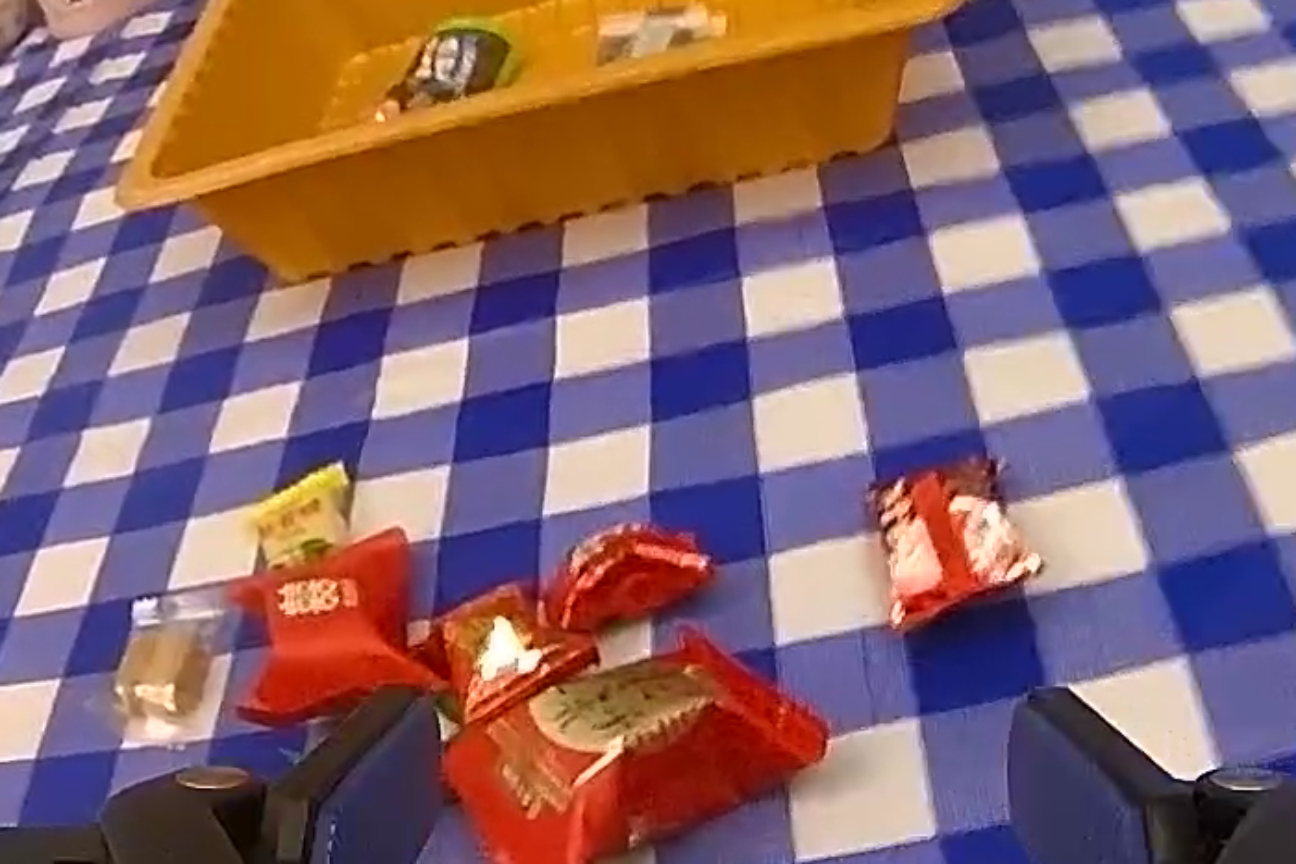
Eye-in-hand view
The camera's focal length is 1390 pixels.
How long do you think the red packet at column 610, row 761 is? 65 millimetres
Planning a pinch grasp on the red packet at column 610, row 761: how wide is it? 36 millimetres
